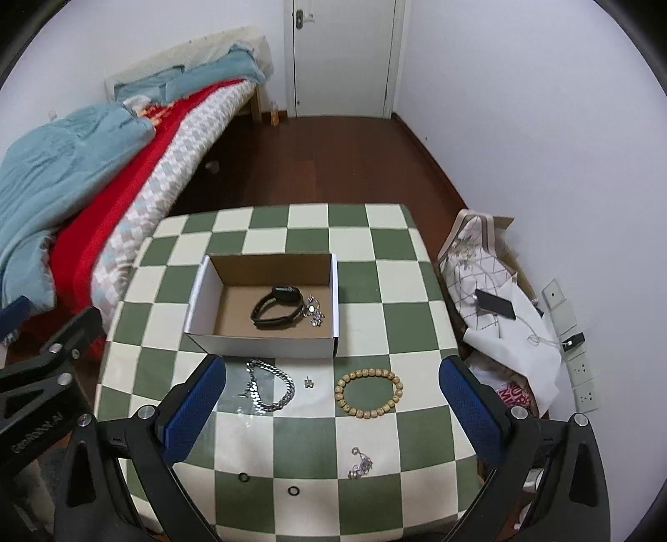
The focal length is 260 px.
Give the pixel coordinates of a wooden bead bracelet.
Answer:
(369, 391)

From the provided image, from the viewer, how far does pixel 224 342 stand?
27.7 centimetres

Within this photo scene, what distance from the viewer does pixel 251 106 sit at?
1728mm

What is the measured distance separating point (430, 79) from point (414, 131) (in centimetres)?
47.4

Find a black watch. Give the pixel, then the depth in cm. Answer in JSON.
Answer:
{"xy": [277, 306], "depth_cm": 36.6}

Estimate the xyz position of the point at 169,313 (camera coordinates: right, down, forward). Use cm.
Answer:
(-26.2, 4.8, 35.2)

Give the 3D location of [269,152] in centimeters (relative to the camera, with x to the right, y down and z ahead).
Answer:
(-41.2, -86.8, 151.0)

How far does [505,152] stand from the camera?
0.76 metres

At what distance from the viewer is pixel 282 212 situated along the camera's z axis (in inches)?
19.12

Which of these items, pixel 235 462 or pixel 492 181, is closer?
pixel 235 462

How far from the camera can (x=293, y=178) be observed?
1.32 m

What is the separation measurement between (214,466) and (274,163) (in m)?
1.54

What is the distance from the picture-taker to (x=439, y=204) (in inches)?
49.25

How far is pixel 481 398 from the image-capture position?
7.2 cm

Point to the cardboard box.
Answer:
(267, 338)

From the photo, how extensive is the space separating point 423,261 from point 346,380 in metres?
0.24

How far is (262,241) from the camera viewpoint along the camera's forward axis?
0.44 metres

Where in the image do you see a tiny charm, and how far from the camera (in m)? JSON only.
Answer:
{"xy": [309, 381], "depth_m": 0.304}

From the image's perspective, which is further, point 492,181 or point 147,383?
point 492,181

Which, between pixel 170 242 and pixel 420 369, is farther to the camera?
pixel 170 242

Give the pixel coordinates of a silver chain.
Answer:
[271, 385]

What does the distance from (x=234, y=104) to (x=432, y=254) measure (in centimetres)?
126.6

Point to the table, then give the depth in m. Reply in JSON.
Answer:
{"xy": [374, 288], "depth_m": 0.391}
